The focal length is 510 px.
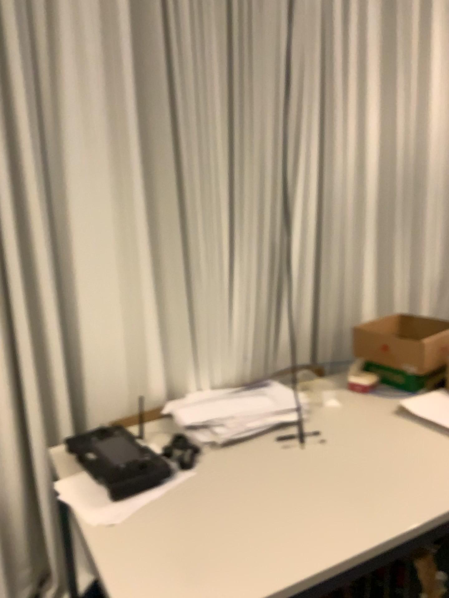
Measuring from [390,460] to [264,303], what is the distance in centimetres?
82

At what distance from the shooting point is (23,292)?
157 cm

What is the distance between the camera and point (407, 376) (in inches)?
70.0

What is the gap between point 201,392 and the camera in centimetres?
185

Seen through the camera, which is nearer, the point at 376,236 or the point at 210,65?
the point at 210,65

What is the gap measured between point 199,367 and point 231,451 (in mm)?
542

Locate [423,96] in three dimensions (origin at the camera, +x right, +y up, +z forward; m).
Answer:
(0.88, 0.89, 2.24)

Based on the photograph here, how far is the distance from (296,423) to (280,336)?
2.16 ft

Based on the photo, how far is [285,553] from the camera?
3.36 ft

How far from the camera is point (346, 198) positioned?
2.13 metres

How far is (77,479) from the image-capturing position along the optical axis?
4.28ft

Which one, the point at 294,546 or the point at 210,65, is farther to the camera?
the point at 210,65

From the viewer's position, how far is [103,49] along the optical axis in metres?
1.58

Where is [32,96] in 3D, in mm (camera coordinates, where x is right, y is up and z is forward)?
(-575, 602, 1510)

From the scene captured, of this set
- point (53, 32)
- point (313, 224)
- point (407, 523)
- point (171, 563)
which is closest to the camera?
point (171, 563)

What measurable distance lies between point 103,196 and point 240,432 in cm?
88

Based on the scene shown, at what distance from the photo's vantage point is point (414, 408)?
162 centimetres

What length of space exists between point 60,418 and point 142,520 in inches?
27.8

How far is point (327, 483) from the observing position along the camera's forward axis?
1.26 m

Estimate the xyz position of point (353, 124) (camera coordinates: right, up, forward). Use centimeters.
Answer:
(53, 71, 208)

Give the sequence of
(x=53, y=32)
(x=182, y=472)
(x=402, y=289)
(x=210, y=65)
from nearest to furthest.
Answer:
(x=182, y=472) → (x=53, y=32) → (x=210, y=65) → (x=402, y=289)

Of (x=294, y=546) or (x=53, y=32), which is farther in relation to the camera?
(x=53, y=32)

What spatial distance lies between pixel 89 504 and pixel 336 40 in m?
1.83
